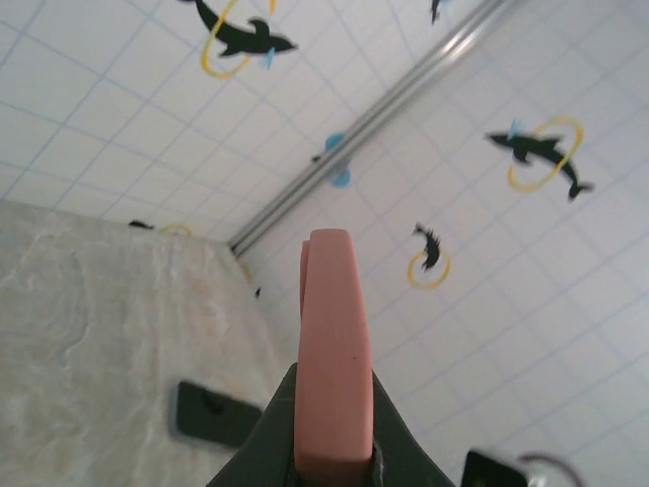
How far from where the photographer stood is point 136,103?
0.491m

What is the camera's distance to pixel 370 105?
2.487ft

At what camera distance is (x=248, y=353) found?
2.123ft

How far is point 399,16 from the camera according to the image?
0.614 m

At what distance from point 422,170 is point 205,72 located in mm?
417

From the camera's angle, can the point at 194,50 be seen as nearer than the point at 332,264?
No

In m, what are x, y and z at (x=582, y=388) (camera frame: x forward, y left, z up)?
(0.595, -0.393, -0.216)

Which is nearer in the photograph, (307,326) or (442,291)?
(307,326)

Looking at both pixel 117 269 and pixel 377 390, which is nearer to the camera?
pixel 377 390

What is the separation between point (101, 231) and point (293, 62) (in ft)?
1.211

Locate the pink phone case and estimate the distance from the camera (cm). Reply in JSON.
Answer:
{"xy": [334, 355], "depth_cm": 7.1}

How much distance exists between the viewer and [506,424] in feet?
2.075

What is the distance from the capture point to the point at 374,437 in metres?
0.061

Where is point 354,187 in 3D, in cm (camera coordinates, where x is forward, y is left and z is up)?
(79.7, -6.2, 11.6)

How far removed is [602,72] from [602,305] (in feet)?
1.217

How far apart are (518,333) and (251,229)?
548 millimetres

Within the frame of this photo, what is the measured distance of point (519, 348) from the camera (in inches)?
25.10

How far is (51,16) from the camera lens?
1.222 feet
